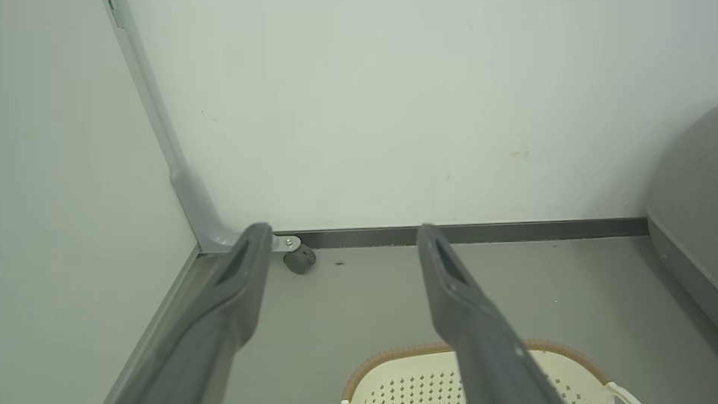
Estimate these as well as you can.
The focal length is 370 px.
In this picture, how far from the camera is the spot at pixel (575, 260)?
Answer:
Maybe 0.754 m.
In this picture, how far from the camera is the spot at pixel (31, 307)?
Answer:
Maybe 0.379 m.
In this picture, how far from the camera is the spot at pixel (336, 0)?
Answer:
Maybe 0.562 m.
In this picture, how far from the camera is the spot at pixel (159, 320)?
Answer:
Maybe 0.613 m.
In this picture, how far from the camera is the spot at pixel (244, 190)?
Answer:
Maybe 0.755 m.
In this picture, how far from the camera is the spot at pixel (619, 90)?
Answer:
Maybe 0.631 m.
